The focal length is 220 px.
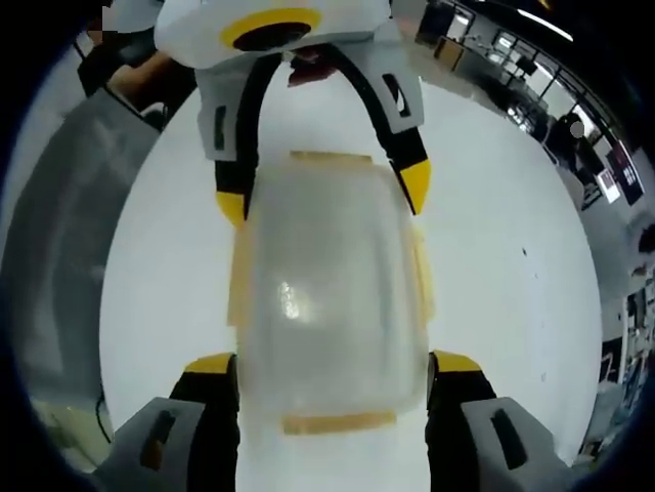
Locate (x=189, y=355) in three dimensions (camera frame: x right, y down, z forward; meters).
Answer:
(-0.127, 0.093, 0.148)

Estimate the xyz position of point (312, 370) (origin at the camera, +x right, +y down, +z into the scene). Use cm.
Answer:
(-1.3, 8.3, 13.5)

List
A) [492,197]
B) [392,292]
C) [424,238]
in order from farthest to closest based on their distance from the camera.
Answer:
[492,197] > [424,238] > [392,292]

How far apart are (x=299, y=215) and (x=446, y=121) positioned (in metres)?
0.389

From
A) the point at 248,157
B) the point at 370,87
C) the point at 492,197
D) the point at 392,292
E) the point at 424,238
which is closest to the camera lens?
the point at 370,87

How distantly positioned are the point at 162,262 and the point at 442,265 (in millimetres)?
297

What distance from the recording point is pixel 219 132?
3.70 inches

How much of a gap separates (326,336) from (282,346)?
0.032m

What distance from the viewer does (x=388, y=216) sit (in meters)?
0.186

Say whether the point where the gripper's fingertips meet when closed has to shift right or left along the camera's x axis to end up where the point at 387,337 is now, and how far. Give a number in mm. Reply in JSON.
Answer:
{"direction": "right", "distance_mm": 31}

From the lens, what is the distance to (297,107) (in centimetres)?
28.6

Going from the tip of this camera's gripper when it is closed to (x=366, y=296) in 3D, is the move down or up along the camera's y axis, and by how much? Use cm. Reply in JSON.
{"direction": "up", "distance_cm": 2.2}

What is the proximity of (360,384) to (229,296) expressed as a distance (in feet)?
0.427

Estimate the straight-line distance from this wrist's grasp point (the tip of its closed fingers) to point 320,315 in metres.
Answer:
0.032

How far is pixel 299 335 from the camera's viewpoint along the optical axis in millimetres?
144

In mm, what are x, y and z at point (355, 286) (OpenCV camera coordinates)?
(19, 26, 161)

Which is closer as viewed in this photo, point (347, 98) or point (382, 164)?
point (382, 164)

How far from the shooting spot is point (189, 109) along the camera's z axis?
0.899ft

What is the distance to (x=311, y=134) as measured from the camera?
0.854 feet

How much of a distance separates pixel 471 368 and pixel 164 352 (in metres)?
0.236

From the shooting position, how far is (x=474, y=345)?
18.0 cm

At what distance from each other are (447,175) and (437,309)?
19.3cm

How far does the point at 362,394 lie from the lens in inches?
5.11

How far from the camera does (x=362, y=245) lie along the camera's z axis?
0.173 m

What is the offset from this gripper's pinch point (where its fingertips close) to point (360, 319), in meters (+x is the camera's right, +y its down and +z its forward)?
(0.011, -0.006, 0.024)

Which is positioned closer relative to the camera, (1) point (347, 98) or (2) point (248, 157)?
(2) point (248, 157)

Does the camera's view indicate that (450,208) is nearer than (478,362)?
No
